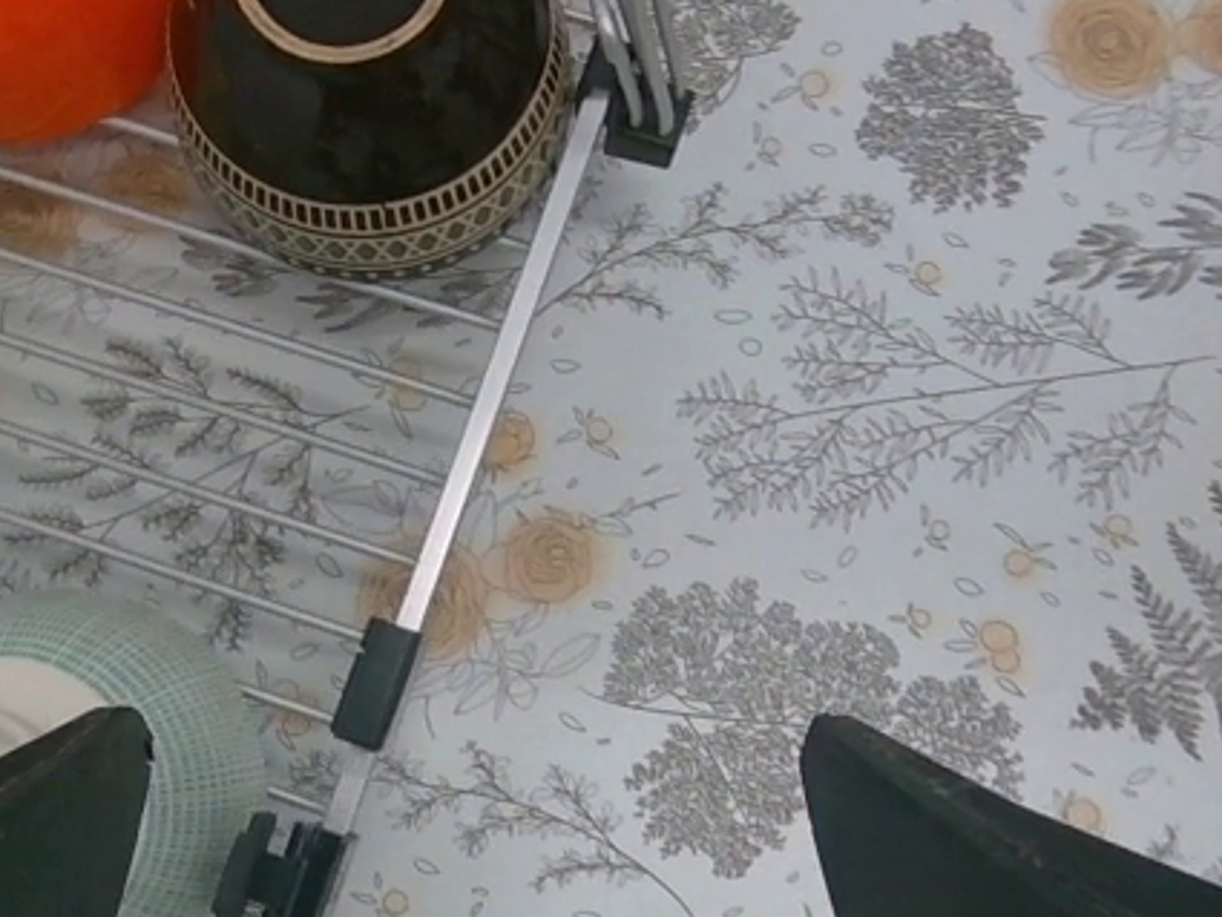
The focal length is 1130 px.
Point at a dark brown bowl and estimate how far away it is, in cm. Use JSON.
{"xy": [369, 56], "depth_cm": 25.6}
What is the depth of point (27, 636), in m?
0.260
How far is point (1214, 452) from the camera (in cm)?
35.1
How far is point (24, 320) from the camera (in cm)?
35.9
